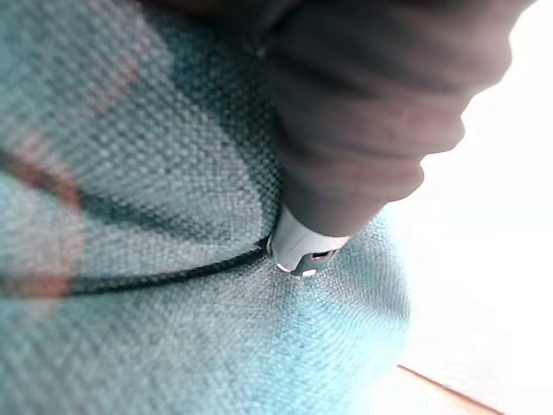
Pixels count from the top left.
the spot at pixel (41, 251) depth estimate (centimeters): 6.2
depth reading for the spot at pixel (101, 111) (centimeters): 6.4
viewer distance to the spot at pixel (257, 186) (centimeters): 8.3
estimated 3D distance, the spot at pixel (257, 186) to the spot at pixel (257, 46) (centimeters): 3.9
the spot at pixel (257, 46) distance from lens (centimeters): 7.4
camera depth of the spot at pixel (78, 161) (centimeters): 6.5
